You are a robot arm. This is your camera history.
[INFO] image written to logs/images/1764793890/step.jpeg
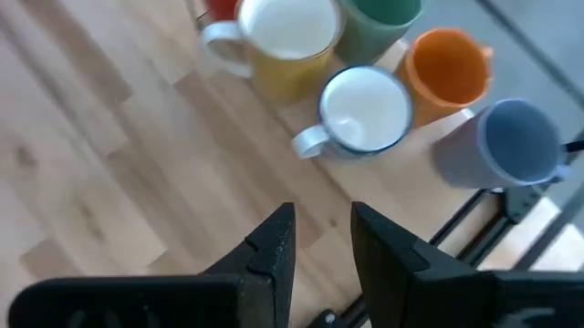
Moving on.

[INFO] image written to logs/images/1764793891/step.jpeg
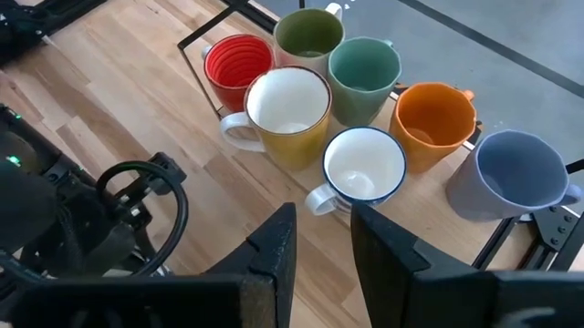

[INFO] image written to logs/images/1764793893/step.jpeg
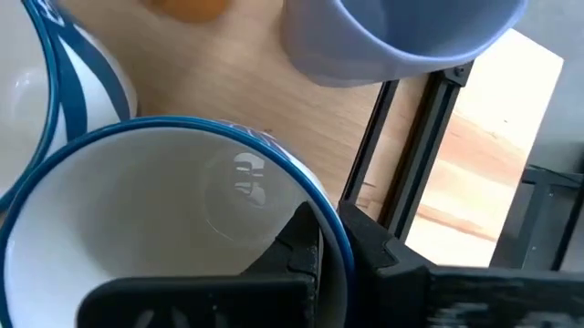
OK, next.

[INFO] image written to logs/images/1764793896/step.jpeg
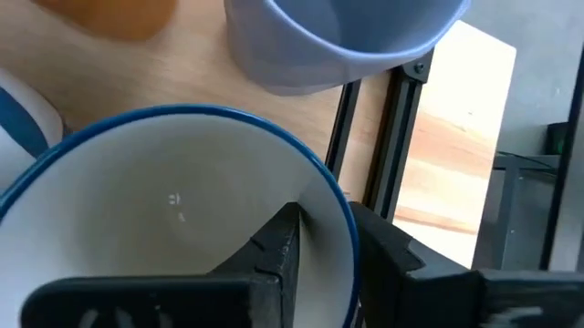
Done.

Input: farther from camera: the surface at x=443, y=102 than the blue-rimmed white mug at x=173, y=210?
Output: Yes
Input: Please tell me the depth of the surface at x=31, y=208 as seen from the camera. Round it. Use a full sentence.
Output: The distance between the camera and the surface at x=31, y=208 comes out to 3 inches.
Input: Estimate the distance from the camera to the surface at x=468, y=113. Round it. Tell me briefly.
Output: The camera depth at the surface at x=468, y=113 is 11 inches.
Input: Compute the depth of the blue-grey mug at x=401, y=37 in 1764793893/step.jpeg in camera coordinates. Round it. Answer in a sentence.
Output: The blue-grey mug at x=401, y=37 in 1764793893/step.jpeg has a depth from the camera of 7 inches.
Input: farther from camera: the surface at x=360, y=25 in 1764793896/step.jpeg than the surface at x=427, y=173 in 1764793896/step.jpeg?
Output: No
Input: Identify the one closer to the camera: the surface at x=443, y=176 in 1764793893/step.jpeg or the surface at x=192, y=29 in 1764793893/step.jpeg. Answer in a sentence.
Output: Comparing the surface at x=443, y=176 in 1764793893/step.jpeg and the surface at x=192, y=29 in 1764793893/step.jpeg, the smaller distance from the camera belongs to the surface at x=192, y=29 in 1764793893/step.jpeg.
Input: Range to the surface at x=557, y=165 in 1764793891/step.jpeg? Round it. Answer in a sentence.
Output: Measured from the camera, the surface at x=557, y=165 in 1764793891/step.jpeg is 12 inches away.
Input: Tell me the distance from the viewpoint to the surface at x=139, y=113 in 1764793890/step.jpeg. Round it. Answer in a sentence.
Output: The range from the camera to the surface at x=139, y=113 in 1764793890/step.jpeg is 15 inches.
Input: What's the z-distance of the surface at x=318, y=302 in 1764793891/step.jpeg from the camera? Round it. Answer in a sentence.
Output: The distance between the lens and the surface at x=318, y=302 in 1764793891/step.jpeg is 15 inches.
